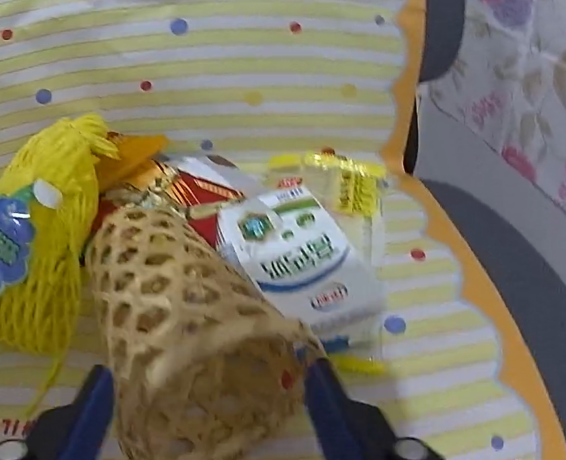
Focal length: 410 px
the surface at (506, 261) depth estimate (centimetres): 29.6
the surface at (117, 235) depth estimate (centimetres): 19.9
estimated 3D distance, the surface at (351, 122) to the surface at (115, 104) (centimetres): 22.4
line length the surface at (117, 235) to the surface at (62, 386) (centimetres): 9.2
